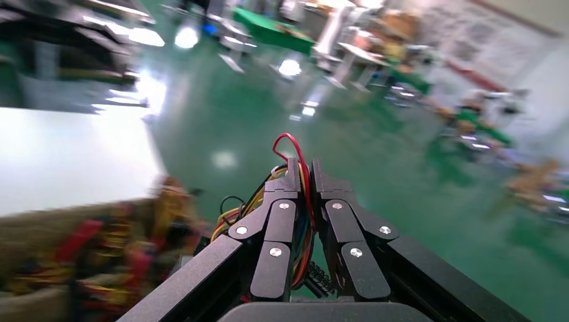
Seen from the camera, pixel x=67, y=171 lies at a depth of 28.9 inches.
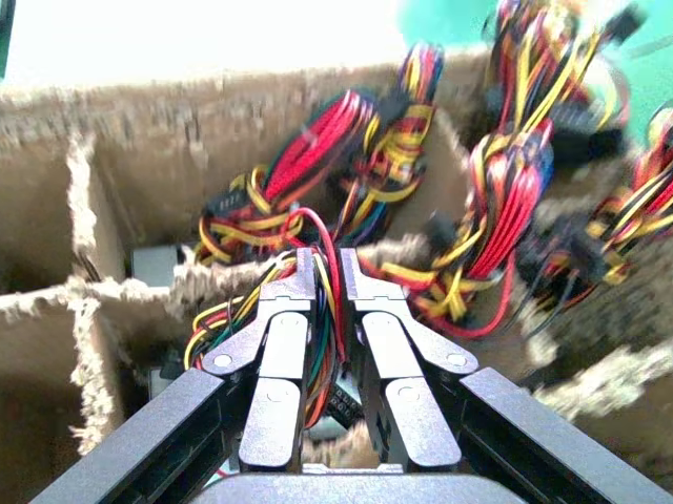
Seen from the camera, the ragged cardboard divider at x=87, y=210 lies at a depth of 7.2 inches.
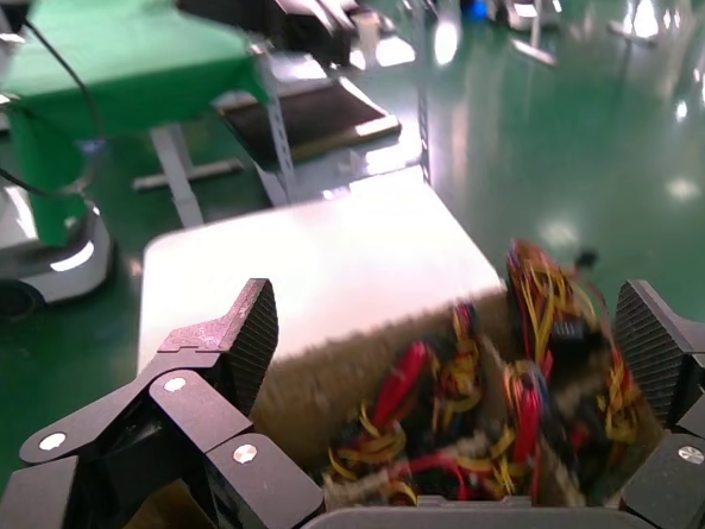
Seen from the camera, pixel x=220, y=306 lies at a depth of 32.4 inches.
